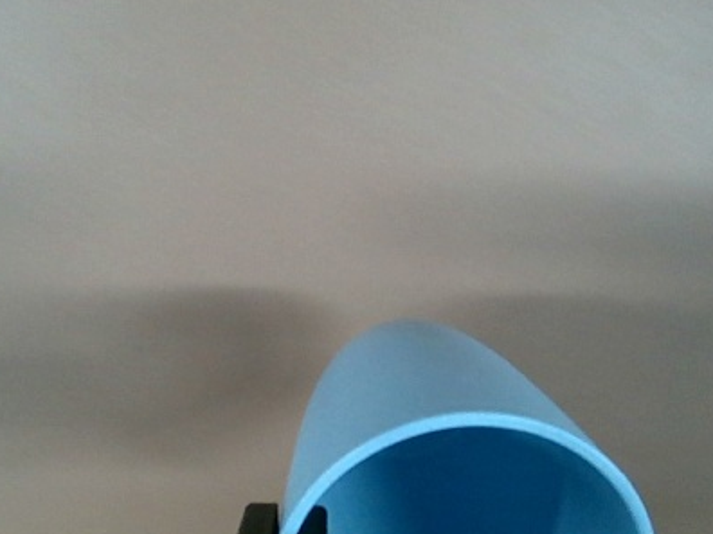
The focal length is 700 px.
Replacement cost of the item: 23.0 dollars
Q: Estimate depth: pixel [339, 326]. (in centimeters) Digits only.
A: 32.2
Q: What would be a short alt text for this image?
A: Blue cup on a plain surface
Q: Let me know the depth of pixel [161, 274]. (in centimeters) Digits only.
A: 30.8
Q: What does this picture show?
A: A blue cup lies with its open end toward the camera on a plain beige-grey surface, with a small dark piece at its rim.
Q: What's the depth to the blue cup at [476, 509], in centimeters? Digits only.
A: 21.5
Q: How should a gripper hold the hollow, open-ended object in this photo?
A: Grip it gently by the wall near the rim, without squeezing hard enough to bend it.
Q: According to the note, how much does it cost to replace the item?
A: Replacing the item costs 23.0 dollars.
